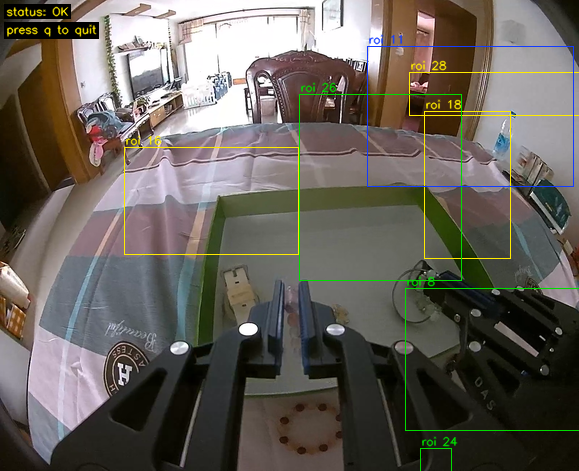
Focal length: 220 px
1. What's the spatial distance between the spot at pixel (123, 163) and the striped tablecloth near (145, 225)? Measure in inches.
~111.5 inches.
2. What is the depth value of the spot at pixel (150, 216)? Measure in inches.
~12.9 inches.
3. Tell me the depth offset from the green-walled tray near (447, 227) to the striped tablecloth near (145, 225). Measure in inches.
~3.5 inches.
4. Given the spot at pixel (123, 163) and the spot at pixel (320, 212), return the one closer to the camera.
The spot at pixel (320, 212).
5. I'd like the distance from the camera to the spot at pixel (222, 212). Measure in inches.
~9.9 inches.
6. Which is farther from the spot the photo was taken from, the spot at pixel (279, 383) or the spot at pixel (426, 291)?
The spot at pixel (279, 383).
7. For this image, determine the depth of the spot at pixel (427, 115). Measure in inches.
~97.6 inches.
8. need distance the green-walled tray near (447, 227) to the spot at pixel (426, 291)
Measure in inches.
~5.4 inches.
